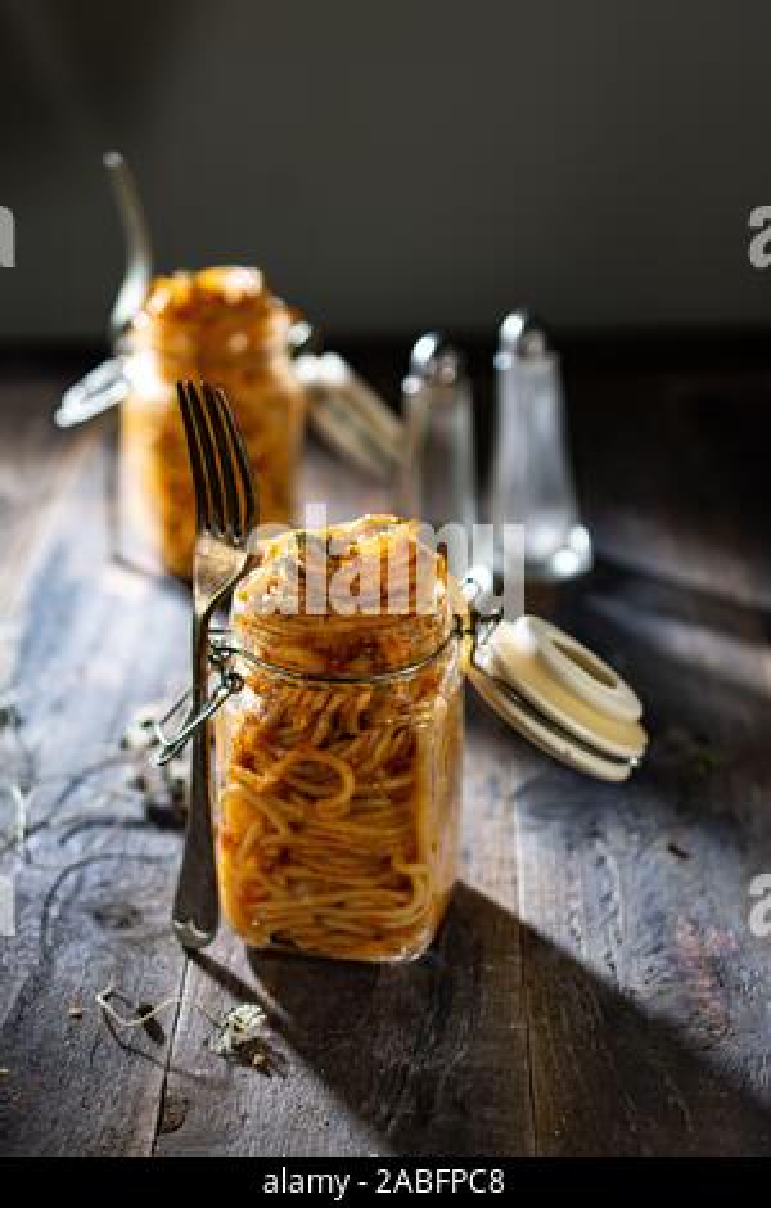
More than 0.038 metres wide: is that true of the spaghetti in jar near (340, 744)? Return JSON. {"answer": true}
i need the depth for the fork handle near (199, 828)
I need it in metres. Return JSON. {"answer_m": 1.037}
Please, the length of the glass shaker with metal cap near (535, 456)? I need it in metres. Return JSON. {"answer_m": 0.124}
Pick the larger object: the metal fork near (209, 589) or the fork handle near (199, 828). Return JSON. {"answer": "metal fork"}
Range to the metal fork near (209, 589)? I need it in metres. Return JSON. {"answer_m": 1.026}
